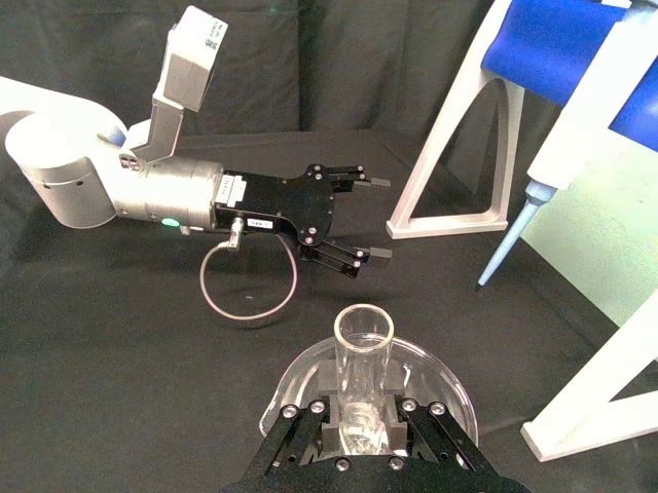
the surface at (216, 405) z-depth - 0.312 m
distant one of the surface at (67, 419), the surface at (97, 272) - the surface at (97, 272)
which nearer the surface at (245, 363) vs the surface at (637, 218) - the surface at (245, 363)
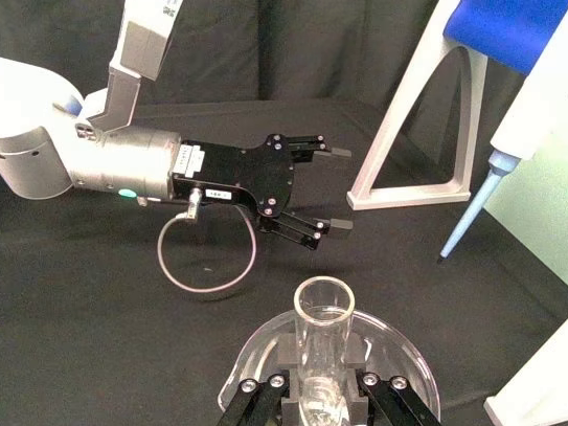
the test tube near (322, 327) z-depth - 0.128 m
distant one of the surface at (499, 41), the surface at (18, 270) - the surface at (18, 270)
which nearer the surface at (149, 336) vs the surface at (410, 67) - the surface at (149, 336)
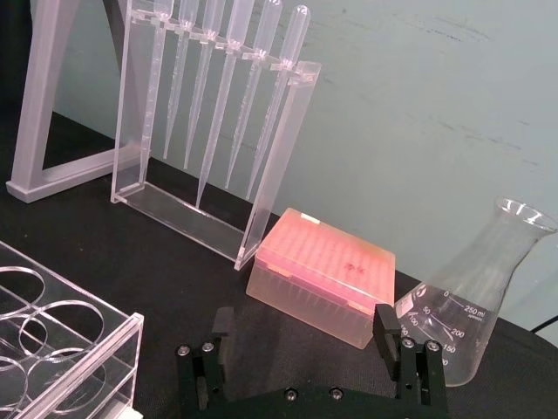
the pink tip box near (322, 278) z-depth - 0.272 m
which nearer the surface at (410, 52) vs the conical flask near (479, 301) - the conical flask near (479, 301)
